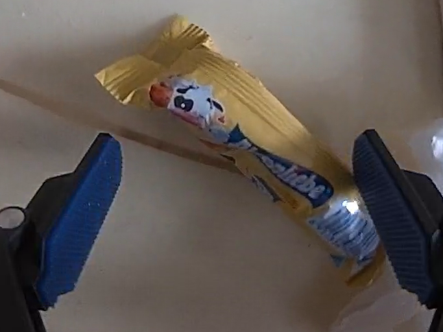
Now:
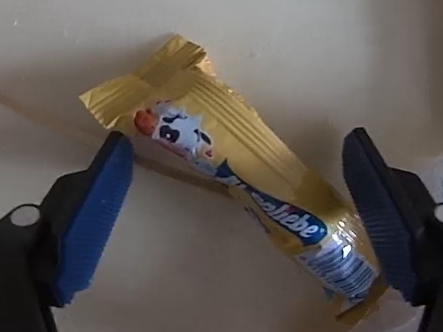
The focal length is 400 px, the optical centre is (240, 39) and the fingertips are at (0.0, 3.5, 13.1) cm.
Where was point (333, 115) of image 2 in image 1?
[330, 89]
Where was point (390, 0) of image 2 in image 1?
out of view
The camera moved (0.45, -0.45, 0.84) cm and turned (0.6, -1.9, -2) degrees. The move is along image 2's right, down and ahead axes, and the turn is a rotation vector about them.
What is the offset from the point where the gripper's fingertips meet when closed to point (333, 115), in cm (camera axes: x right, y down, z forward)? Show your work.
Match in image 1: (330, 89)
Lens distortion: too large to triangulate
Depth by eye ≈ 13.1 cm
Right of the camera = (x - centre x) * depth / focal length = (333 - 240) * 13.1 / 400 = 3.0 cm
Down from the camera = (y - centre y) * depth / focal length = (115 - 39) * 13.1 / 400 = 2.5 cm
Offset = (right, down, depth) - fingertips = (3.0, 2.5, 13.1) - (0.0, 3.5, 13.1) = (3.0, -1.0, 0.0) cm
Between the fingers? maybe
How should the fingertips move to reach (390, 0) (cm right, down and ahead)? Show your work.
Match in image 1: out of view, so can't triangulate
Depth by eye ≈ 13.8 cm
Right of the camera ≈ 5.5 cm
Down from the camera ≈ -1.4 cm
Offset = (right, down, depth) - fingertips = (5.5, -1.4, 13.8) - (0.0, 3.5, 13.1) = (5.5, -4.9, 0.7) cm
Between the fingers? no
